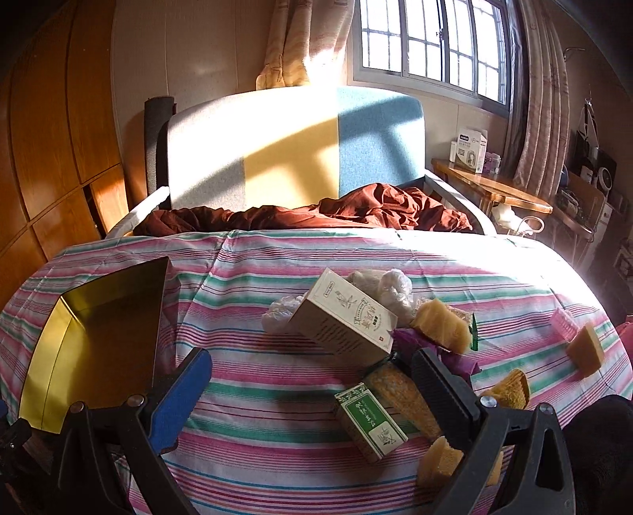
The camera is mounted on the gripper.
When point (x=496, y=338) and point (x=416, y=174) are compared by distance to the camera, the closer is point (x=496, y=338).
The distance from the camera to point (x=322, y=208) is 65.6cm.
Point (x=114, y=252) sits 46.9cm from the camera.
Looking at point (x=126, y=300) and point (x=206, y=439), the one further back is point (x=126, y=300).
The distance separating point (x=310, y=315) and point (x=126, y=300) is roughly 34.1cm.
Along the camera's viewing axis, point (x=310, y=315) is 22.8cm out.
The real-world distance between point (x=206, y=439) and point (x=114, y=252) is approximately 54.0cm.
